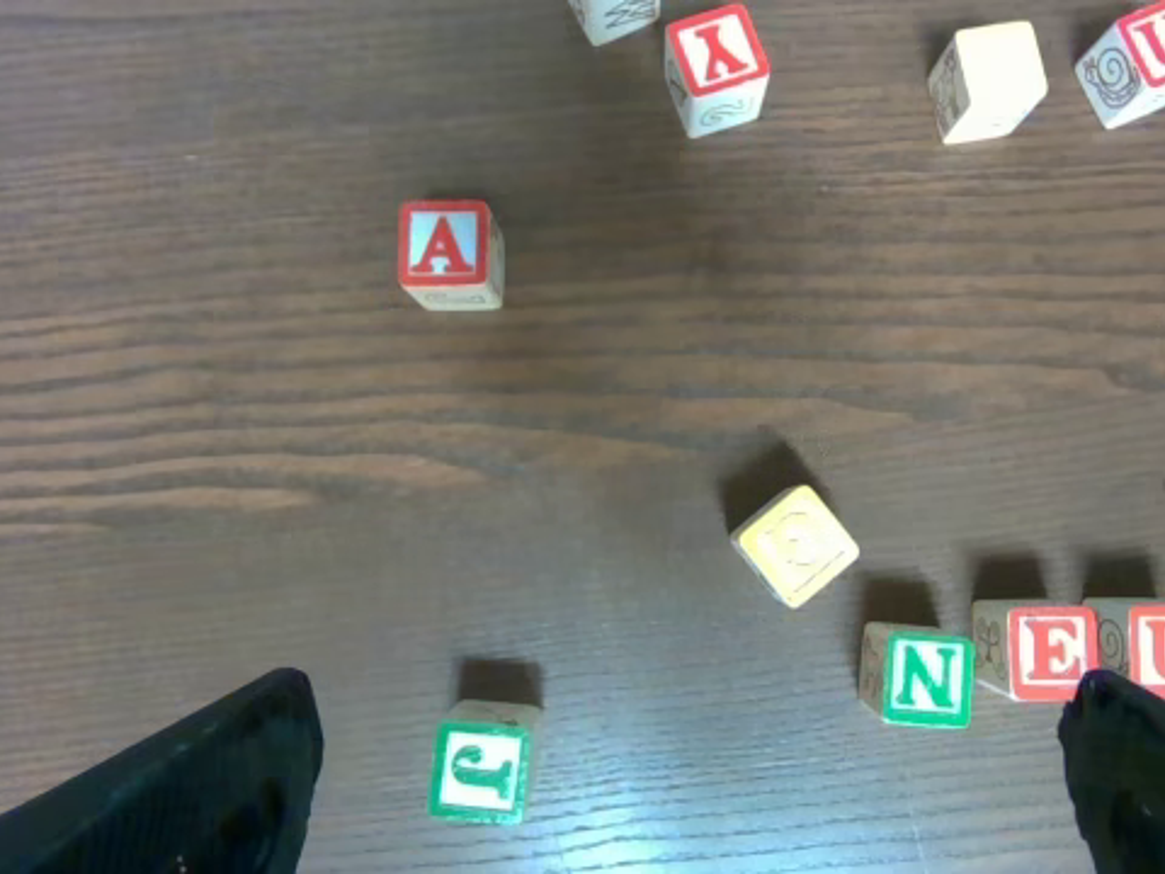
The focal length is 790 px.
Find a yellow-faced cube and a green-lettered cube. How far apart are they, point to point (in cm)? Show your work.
Yellow-faced cube: pixel (794, 545), depth ~ 26.0 cm
Green-lettered cube: pixel (918, 663), depth ~ 25.8 cm
Gap across the image ~ 5.6 cm
Depth gap = 26.0 - 25.8 = 0.2 cm
Distance = sqrt(gap across the image**2 + depth gap**2) = sqrt(5.6**2 + 0.2**2) = 5.6 cm
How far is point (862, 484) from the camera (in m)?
0.29
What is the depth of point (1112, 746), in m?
0.08
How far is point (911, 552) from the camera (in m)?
0.29
